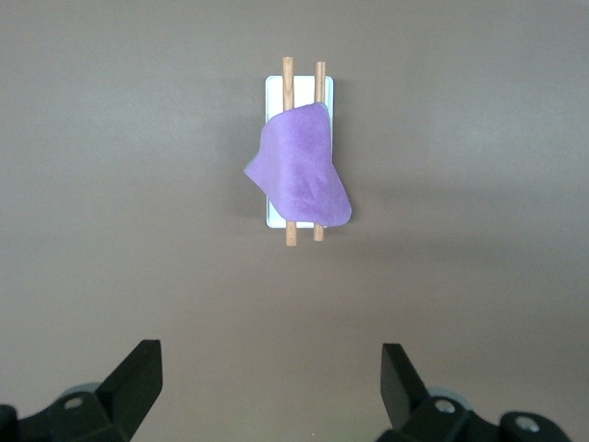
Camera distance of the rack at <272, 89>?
approx. 58.6 centimetres
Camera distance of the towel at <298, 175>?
approx. 48.4 centimetres
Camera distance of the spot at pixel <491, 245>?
approx. 63.2 centimetres
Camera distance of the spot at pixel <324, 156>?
approx. 50.6 centimetres
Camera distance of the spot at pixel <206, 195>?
approx. 61.9 centimetres
